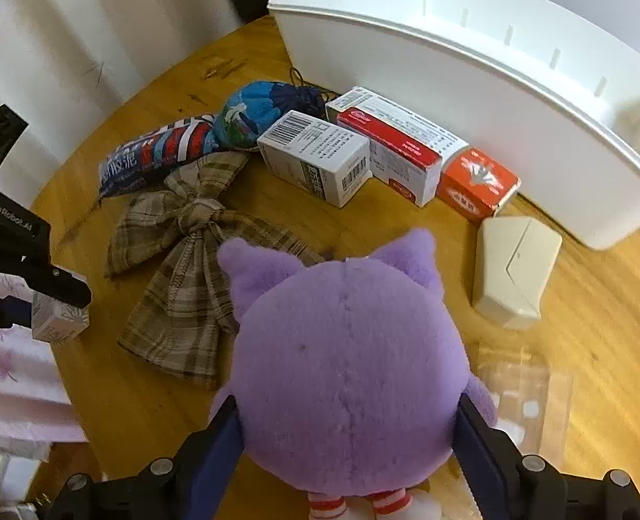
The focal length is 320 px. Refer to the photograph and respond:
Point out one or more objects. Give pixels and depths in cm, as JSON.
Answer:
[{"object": "purple plush toy", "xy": [352, 378], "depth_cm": 8.8}]

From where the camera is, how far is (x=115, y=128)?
1.000 ft

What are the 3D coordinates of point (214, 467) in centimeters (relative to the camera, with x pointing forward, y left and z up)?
(7.1, 3.0, -5.4)

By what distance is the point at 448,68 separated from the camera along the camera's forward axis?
14.4 centimetres

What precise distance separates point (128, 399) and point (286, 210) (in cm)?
15.3

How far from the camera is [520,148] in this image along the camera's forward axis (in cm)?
14.7

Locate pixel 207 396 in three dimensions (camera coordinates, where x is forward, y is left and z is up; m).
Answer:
(0.153, 0.061, -0.070)

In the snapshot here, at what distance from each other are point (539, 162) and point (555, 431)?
0.472 ft

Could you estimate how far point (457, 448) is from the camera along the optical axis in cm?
8.1

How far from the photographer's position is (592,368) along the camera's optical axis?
123mm

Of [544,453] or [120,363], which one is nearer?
[544,453]

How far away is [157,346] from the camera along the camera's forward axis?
0.158 meters

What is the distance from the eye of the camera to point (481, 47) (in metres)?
0.265

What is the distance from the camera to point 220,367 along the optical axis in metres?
0.157

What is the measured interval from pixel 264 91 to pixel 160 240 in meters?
0.126

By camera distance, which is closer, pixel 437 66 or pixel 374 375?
pixel 374 375

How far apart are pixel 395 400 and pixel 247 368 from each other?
0.154 ft

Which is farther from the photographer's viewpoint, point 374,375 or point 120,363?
point 120,363
